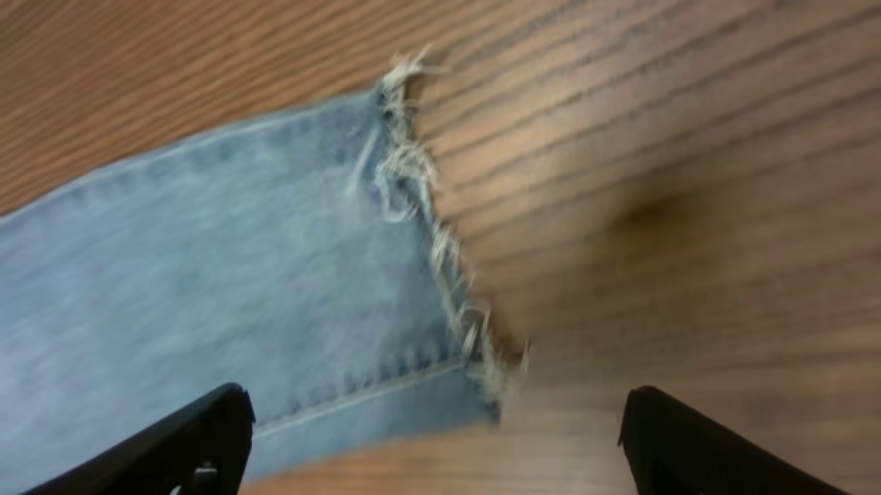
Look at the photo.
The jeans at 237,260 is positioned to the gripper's left.
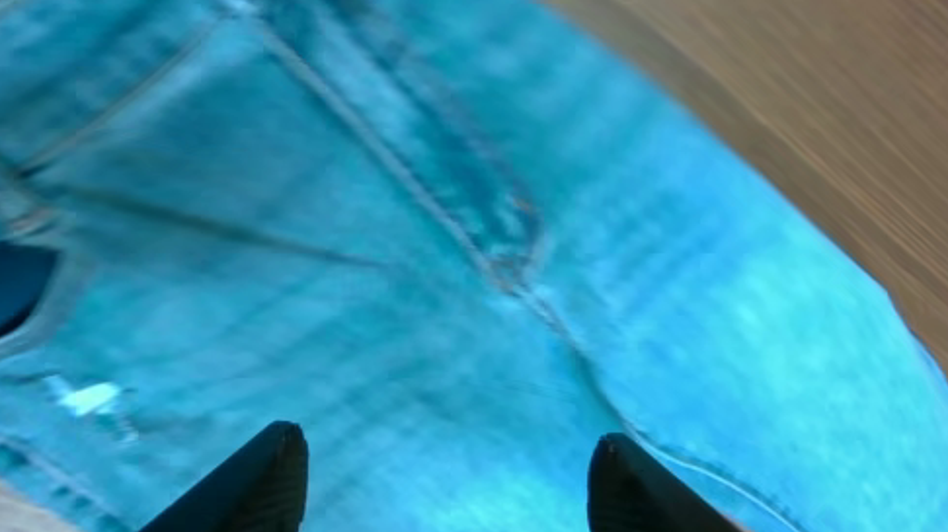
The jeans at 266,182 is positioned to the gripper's left.
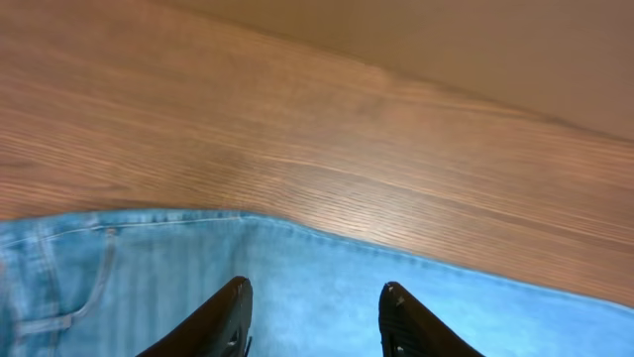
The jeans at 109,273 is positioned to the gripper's left.
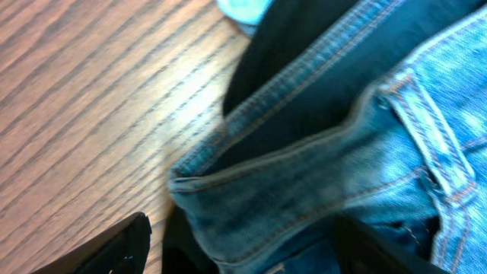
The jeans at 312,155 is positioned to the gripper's right.
